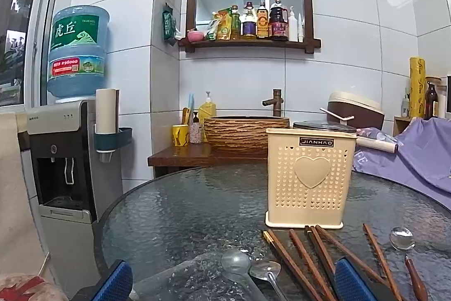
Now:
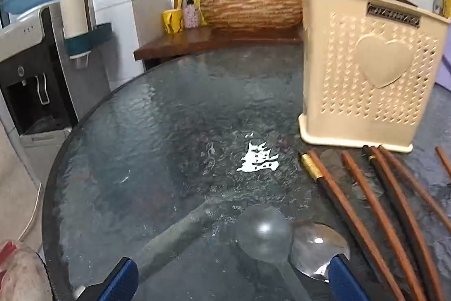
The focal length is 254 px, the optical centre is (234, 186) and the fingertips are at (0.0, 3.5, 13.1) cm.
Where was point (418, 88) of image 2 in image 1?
[338, 184]
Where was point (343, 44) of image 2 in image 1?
[286, 164]
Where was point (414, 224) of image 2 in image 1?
[330, 262]
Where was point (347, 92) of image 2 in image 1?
[291, 193]
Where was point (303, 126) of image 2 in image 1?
[267, 217]
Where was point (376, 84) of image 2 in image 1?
[308, 186]
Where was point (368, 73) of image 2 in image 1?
[303, 180]
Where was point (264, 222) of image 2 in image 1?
[235, 256]
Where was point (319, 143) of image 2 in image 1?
[276, 226]
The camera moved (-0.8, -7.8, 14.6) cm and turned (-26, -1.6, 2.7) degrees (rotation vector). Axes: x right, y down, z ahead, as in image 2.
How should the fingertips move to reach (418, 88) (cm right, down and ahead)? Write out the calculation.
Match in image 1: (338, 184)
Lens distortion: too large to triangulate
Depth by eye: about 18.4 cm
Right of the camera: about 17.9 cm
Down from the camera: about -9.5 cm
From the fingertips = (right, down, depth) - fingertips = (17.9, -9.5, 18.4) - (0.0, 3.5, 13.1) = (17.9, -13.0, 5.3) cm
Between the fingers? no
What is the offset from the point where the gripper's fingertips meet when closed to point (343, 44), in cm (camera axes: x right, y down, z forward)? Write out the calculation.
Match in image 1: (286, 164)
Lens distortion: too large to triangulate
Depth by eye: about 17.2 cm
Right of the camera: about 9.1 cm
Down from the camera: about -11.8 cm
From the fingertips = (right, down, depth) - fingertips = (9.1, -11.8, 17.2) - (0.0, 3.5, 13.1) = (9.1, -15.3, 4.1) cm
Between the fingers? no
